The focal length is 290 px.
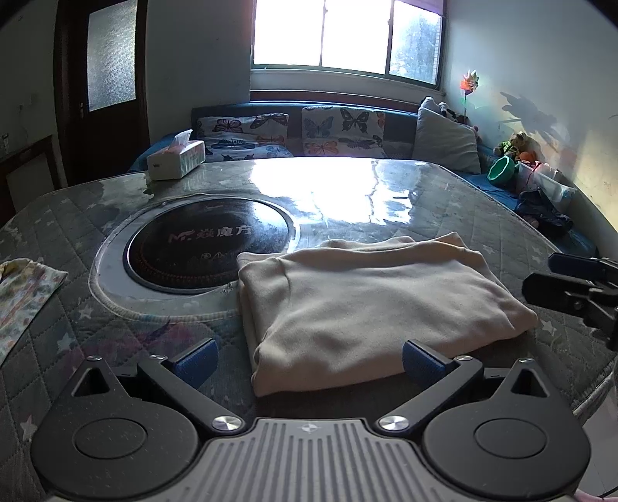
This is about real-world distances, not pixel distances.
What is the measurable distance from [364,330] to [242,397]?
10.3 centimetres

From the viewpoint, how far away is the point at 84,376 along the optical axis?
6.7cm

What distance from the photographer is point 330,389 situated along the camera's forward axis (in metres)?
0.194

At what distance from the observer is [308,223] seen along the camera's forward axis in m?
0.394

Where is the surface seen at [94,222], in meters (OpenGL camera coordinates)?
(-0.369, 0.086, -0.382)

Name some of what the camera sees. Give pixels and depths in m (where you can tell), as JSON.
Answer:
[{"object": "round cooktop", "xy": [209, 247], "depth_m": 0.340}, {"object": "folded cream garment", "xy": [379, 305], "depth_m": 0.236}, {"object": "floral cloth", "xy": [23, 297]}, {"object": "tissue box", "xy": [178, 158], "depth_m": 0.500}]

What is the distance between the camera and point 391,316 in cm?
22.5

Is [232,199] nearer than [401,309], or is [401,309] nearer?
[401,309]

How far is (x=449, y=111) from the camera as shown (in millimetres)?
2003

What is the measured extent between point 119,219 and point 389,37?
317.5cm

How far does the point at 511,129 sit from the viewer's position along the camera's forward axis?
177.8 cm

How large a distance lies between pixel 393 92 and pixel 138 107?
7.868 ft

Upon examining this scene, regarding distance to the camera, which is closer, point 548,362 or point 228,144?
point 548,362

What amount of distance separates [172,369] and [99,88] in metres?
2.824

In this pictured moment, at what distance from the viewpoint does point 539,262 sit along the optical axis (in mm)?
355

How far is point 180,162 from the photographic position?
505 mm

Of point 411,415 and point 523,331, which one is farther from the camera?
point 523,331

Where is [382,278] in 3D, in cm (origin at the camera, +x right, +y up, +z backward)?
(6.9, -0.5, -26.9)
